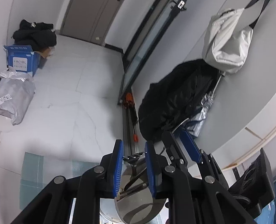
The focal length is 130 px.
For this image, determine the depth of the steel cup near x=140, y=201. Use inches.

Its depth is about 7.5 inches.

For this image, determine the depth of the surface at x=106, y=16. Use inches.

Its depth is about 67.8 inches.

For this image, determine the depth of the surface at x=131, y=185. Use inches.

Its depth is about 6.9 inches.

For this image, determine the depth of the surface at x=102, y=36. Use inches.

Its depth is about 77.8 inches.

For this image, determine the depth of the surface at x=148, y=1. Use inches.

Its depth is about 62.6 inches.

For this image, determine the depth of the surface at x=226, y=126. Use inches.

Its depth is about 16.7 inches.

